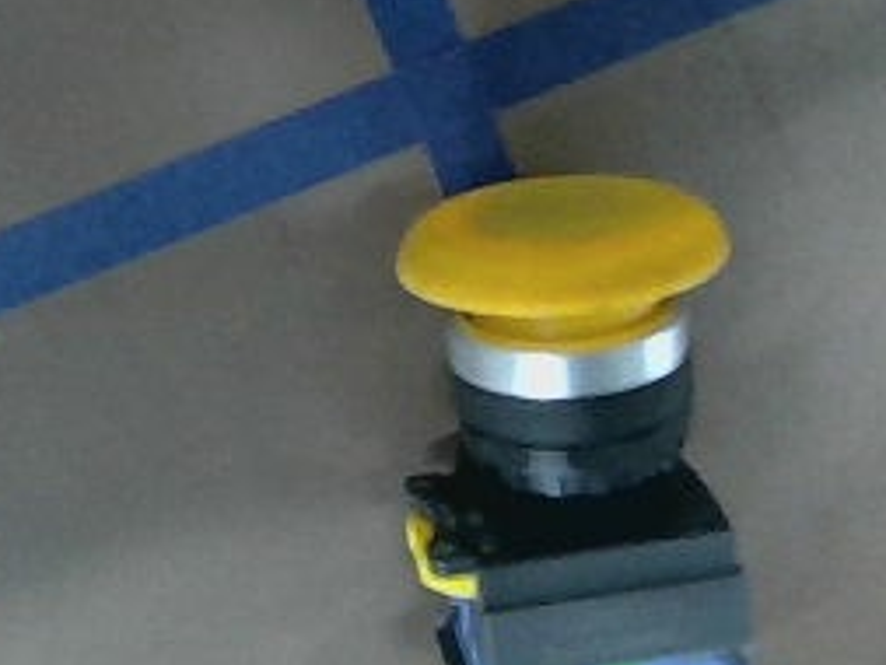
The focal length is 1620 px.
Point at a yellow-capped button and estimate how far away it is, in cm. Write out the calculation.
Location: (548, 260)
Edges: (397, 262), (723, 262)
Apparent size = 723 - 397 = 326 px
Real size ≈ 3.7 cm
Distance = focal length · real size / apparent size = 1620 · 3.7 / 326 = 18.4 cm
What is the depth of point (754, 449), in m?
0.22
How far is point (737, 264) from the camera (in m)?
0.22
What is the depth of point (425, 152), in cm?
21.2
